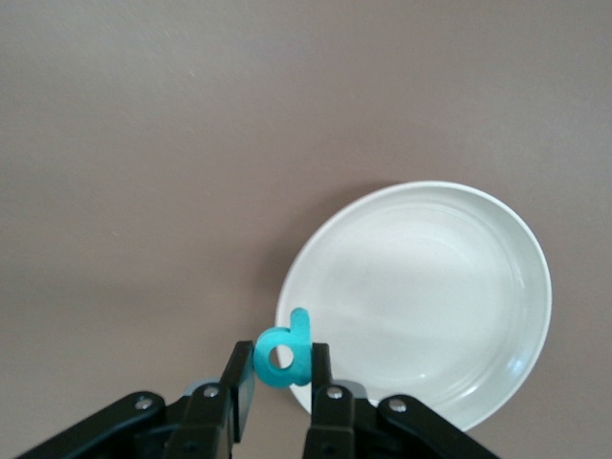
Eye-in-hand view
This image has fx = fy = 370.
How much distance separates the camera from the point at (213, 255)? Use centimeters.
About 25.6 centimeters.
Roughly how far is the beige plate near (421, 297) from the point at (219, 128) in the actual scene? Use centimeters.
About 18.6 centimeters.
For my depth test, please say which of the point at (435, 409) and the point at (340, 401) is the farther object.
The point at (435, 409).
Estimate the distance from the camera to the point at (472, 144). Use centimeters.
About 26.0 centimeters.
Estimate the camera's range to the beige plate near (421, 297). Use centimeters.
About 27.3 centimeters.
